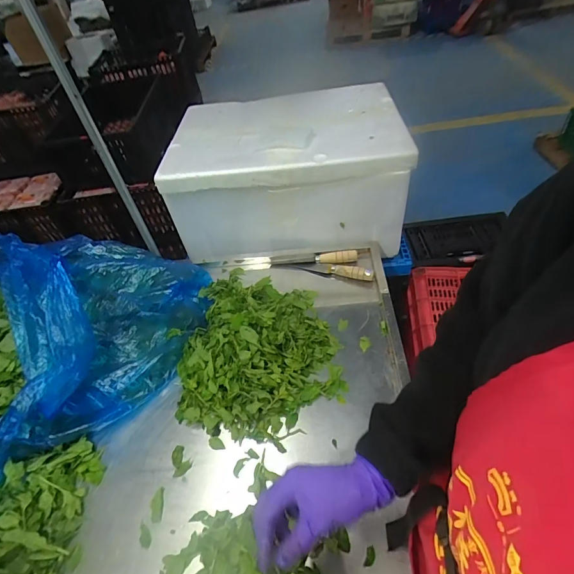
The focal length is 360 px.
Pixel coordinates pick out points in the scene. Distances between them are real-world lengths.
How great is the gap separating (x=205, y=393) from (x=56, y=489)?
260 mm

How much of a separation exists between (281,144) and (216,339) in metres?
0.427

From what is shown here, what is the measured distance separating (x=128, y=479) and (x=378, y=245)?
0.681 m

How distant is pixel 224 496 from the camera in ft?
1.786

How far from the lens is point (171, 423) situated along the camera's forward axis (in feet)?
2.073

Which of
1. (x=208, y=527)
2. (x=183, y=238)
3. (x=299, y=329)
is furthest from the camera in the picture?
(x=183, y=238)

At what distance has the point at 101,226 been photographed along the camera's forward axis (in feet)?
5.167

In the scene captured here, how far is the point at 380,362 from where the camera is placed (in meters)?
0.659

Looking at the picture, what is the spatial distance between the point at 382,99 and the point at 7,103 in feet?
5.326

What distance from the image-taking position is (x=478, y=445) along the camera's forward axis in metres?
0.286

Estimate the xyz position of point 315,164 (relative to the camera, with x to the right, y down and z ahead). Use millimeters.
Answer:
(57, -242, 712)

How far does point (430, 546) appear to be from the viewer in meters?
0.392

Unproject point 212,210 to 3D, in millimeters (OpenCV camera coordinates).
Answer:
(-162, -167, 788)

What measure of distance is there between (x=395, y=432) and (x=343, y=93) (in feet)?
2.722

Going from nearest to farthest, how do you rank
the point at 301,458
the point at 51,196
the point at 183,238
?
1. the point at 301,458
2. the point at 183,238
3. the point at 51,196

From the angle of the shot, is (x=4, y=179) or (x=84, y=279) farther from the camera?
(x=4, y=179)

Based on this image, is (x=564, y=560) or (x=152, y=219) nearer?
(x=564, y=560)

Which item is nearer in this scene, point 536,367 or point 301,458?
point 536,367

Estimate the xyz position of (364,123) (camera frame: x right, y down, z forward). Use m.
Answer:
(0.161, -0.340, 0.749)

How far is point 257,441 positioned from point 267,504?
22.4 centimetres

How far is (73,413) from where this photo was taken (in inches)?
23.67

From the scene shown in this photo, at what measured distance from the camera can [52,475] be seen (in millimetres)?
570

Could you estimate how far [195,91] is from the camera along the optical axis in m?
1.751
